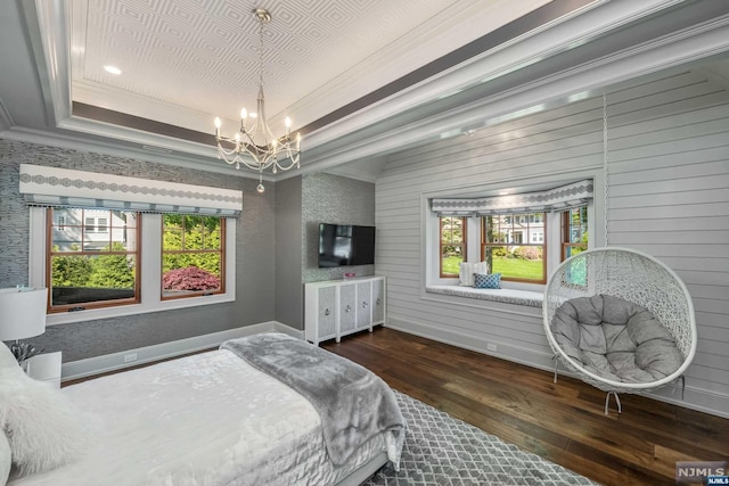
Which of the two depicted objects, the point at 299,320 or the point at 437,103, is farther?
the point at 299,320

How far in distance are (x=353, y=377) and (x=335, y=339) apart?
8.47 ft

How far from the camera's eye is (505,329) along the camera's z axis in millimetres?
3771

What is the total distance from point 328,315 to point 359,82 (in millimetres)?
3004

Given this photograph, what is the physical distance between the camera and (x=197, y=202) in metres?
3.88

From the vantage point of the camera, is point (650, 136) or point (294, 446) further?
point (650, 136)

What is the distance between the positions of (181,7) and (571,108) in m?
3.76

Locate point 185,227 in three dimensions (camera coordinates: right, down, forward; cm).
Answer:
(-242, -21, 401)

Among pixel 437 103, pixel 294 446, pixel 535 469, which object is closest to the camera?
pixel 294 446

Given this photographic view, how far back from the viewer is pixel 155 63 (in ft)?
8.79

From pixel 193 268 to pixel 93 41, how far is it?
2606 mm

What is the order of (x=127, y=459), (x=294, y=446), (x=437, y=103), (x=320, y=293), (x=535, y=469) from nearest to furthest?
(x=127, y=459) < (x=294, y=446) < (x=535, y=469) < (x=437, y=103) < (x=320, y=293)

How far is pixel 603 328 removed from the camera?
2879 millimetres

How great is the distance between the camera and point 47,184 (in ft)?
9.70

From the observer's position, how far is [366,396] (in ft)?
6.10

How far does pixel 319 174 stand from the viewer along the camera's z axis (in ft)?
15.0

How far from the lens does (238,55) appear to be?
2.58 meters

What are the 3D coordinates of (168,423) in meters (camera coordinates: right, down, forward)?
(-0.97, 0.89, 1.47)

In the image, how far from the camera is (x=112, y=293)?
351cm

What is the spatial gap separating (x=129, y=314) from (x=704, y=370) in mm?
5802

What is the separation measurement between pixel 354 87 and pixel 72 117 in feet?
8.76

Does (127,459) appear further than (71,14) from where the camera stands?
No

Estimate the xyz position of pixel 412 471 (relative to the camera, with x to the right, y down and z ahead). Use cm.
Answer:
(32, 149, 194)
